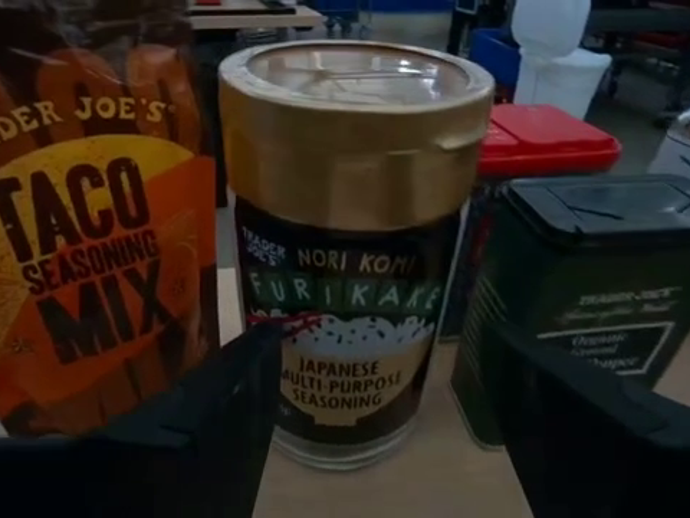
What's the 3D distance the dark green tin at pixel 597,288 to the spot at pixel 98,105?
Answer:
approximately 5.0 inches
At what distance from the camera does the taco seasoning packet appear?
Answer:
approximately 4.4 inches
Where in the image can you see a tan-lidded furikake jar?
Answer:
354,245
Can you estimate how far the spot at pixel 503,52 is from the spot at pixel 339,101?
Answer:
approximately 116.9 inches
